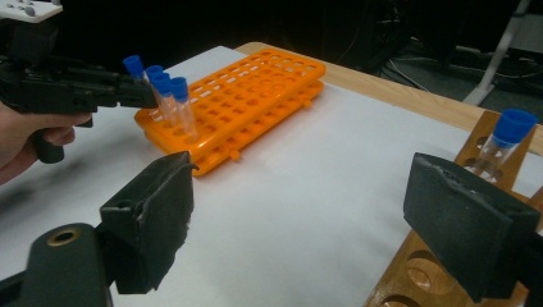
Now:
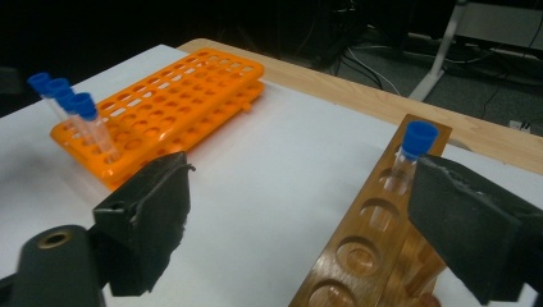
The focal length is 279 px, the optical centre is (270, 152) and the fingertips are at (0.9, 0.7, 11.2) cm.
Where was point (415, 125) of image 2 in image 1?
[510, 112]
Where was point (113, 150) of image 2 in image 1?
[193, 132]
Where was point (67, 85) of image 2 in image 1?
[161, 70]
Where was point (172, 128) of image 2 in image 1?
[241, 118]
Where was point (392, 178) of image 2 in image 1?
[475, 168]
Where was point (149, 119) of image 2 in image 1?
[220, 109]
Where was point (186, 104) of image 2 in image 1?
[253, 97]
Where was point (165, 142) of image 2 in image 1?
[235, 131]
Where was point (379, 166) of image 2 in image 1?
[462, 156]
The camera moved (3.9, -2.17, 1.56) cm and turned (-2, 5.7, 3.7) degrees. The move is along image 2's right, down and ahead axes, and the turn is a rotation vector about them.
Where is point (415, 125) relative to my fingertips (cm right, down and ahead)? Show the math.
In image 1: (510, 112)
Lens distortion: small
Without the rotation = (510, 112) rotated by (2, -5.7, -3.7) degrees = (464, 92)
Shift in x = 464 - 415 = 49 px
Pixels from centre = 464 - 270 = 194 px
Depth = (focal length × move right - pixels from centre × move ahead) / shift = (279 × 3.9 - 194 × 1.56) / 49 = (1088.1 - 302.64) / 49 = 785.46 / 49 = 16.0 cm
Right of the camera = (x - centre x) × depth / focal length = (415 - 270) × 16.0 / 279 = 8.3 cm
Down from the camera = (y - centre y) × depth / focal length = (125 - 152) × 16.0 / 279 = -1.5 cm
From the fingertips = (right, down, depth) - fingertips = (8.3, -1.5, 16.0) - (0.9, 0.7, 11.2) = (7.4, -2.2, 4.8) cm
Would closing now pinch that exact spot? no
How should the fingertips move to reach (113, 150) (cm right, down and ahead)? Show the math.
In image 1: (193, 132)
Lens distortion: small
Without the rotation = (193, 132) rotated by (2, -5.7, -3.7) degrees = (160, 127)
Shift in x = 160 - 113 = 47 px
Pixels from centre = 160 - 270 = -110 px
Depth = (focal length × move right - pixels from centre × move ahead) / shift = (279 × 3.9 - (-110) × 1.56) / 47 = (1088.1 - (-171.6)) / 47 = 1259.7 / 47 = 26.8 cm
Right of the camera ≈ -15.2 cm
Down from the camera ≈ -0.3 cm
From the fingertips = (right, down, depth) - fingertips = (-15.2, -0.3, 26.8) - (0.9, 0.7, 11.2) = (-16.1, -1.0, 15.6) cm
Would closing now pinch that exact spot? no
